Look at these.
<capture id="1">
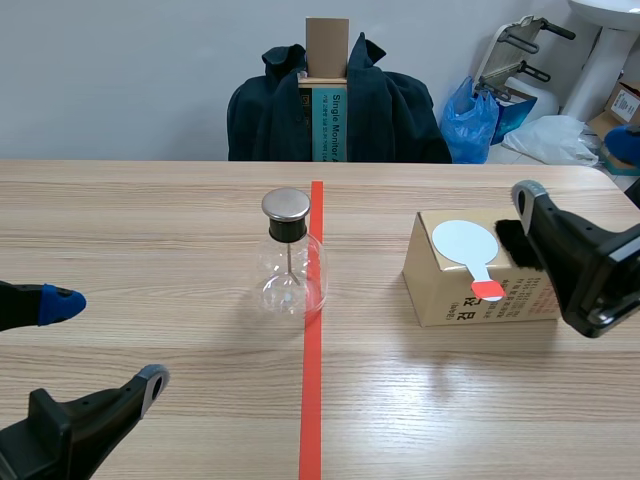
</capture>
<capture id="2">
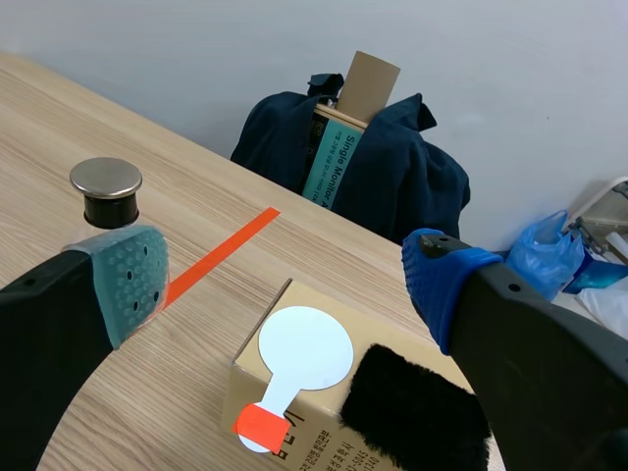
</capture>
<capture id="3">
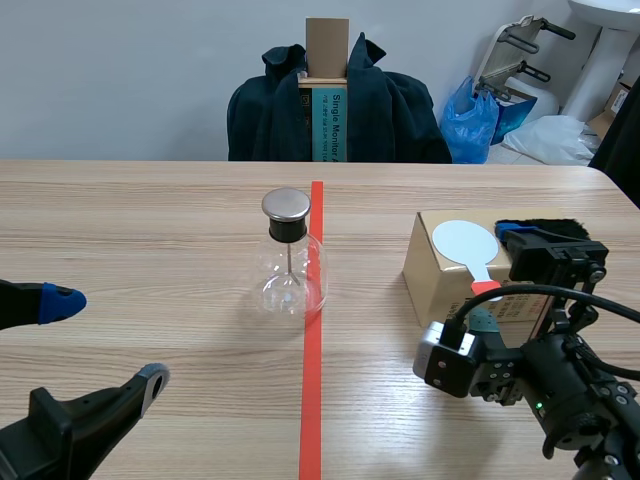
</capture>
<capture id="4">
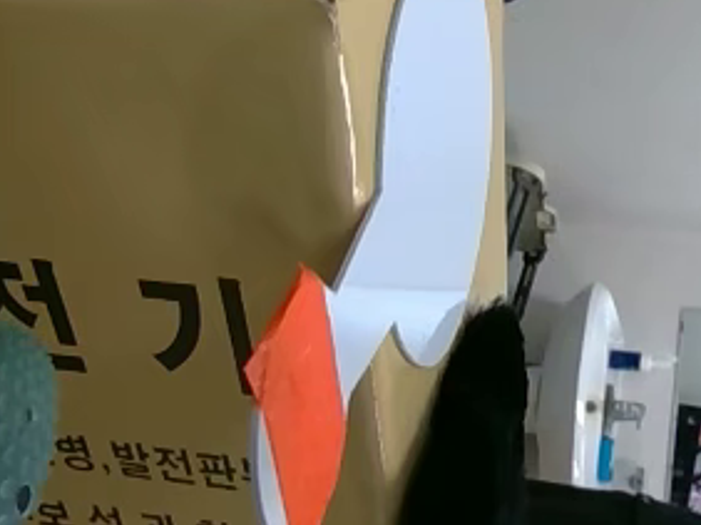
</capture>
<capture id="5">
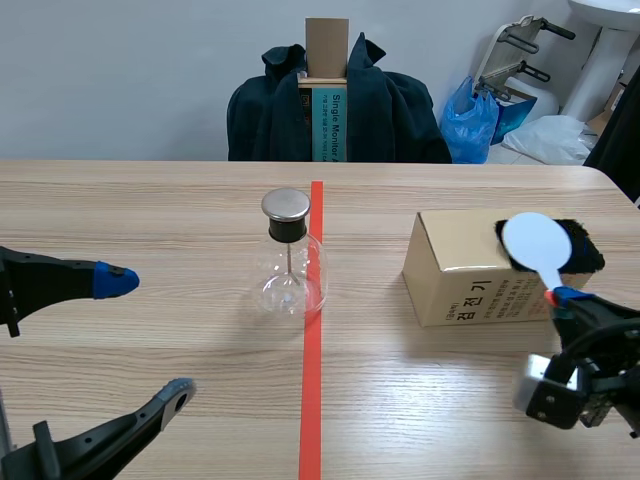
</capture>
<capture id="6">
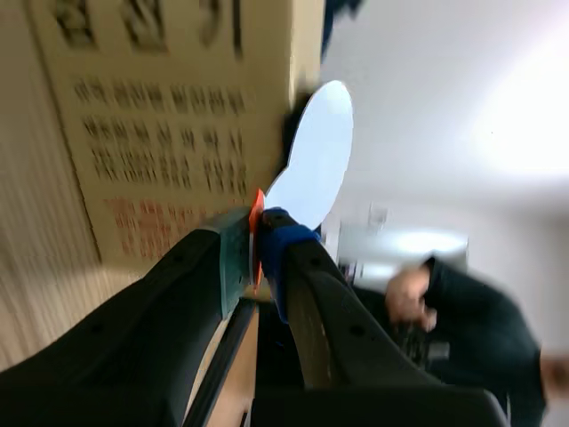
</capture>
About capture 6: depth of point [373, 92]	1475mm
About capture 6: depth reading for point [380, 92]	1462mm
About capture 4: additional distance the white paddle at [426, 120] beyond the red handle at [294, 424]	47mm
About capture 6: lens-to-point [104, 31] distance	126mm
